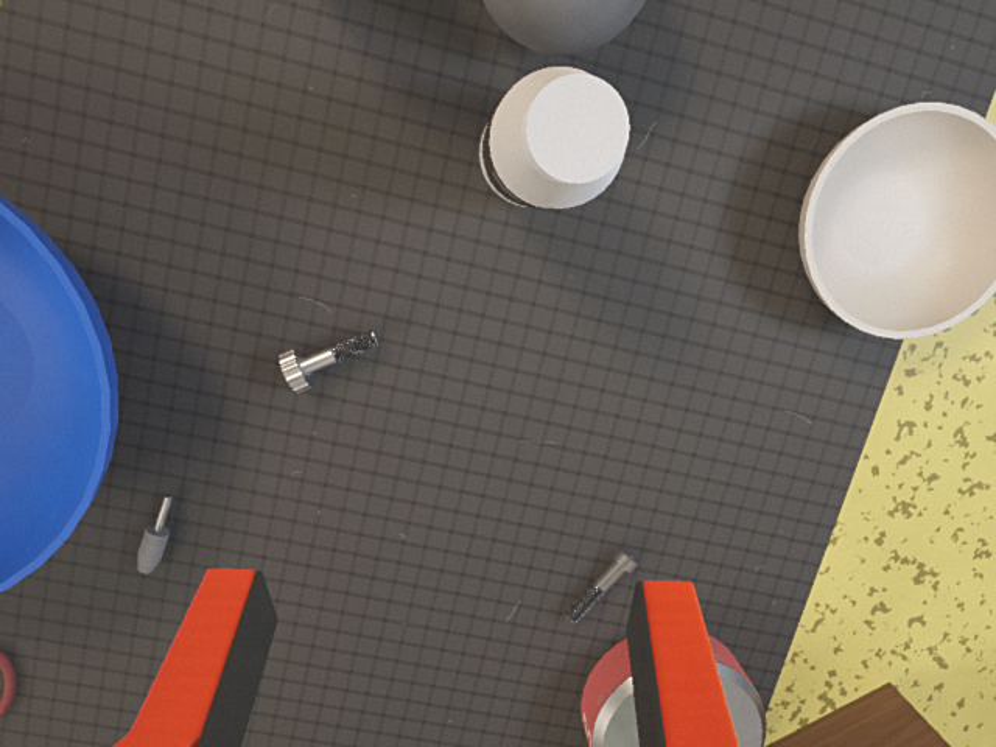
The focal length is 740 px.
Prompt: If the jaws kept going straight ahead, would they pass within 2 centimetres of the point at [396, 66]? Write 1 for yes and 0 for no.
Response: 0

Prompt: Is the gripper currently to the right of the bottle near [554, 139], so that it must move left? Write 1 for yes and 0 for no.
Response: 0

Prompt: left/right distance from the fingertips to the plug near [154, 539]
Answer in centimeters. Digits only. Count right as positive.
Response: -15

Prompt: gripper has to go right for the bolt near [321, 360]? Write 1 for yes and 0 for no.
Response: 0

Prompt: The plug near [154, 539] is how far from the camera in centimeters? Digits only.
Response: 33

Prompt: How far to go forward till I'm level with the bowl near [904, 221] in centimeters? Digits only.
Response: 23

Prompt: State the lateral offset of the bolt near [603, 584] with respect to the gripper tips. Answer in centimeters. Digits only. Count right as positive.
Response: 5

